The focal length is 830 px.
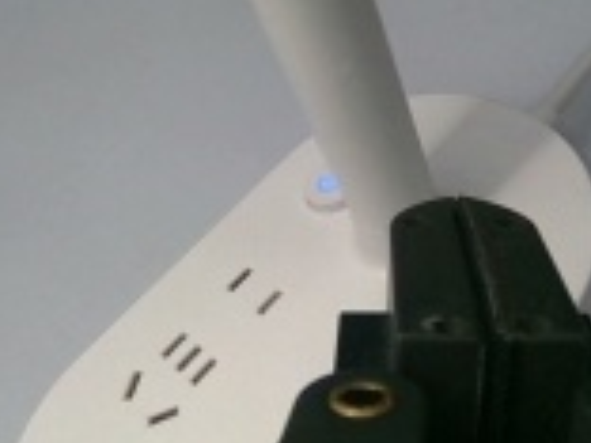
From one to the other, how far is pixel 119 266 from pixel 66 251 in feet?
0.082

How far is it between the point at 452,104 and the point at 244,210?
6.7 centimetres

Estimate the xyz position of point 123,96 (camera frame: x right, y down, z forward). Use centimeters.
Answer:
(-6.8, -5.0, 33.5)

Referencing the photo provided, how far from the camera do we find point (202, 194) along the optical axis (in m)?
0.289

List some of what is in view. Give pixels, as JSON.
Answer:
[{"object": "small blue-lit button", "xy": [327, 191]}]

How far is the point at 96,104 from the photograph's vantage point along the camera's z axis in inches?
13.27

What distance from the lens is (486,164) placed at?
0.714 ft

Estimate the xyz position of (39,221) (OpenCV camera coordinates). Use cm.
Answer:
(-9.2, 0.0, 30.9)

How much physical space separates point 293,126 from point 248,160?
0.066ft

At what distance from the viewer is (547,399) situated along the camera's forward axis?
75mm

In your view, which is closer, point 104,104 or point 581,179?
point 581,179

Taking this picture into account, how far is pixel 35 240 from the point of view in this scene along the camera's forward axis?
0.999 feet

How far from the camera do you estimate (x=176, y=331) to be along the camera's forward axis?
0.725 feet

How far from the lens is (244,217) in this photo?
9.30 inches

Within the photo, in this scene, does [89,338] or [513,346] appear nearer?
[513,346]

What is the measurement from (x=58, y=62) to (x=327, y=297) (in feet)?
0.682

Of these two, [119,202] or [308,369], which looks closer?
[308,369]

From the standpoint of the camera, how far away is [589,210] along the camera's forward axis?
0.655 feet
